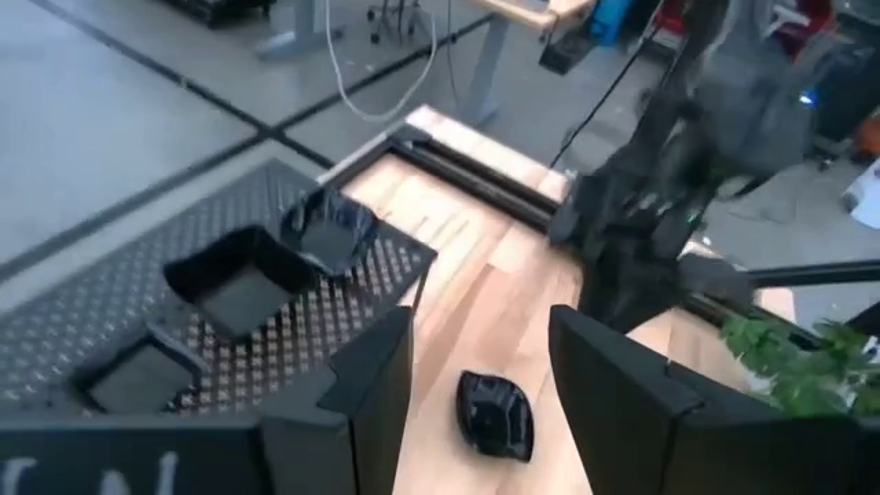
What move in the gripper's own frame would carry the fingertips to the glossy black teardrop-shaped mini plate at pixel (492, 410)? Answer in a sentence. -> I'd say 4.0 centimetres right, 25.6 centimetres down and 27.9 centimetres forward.
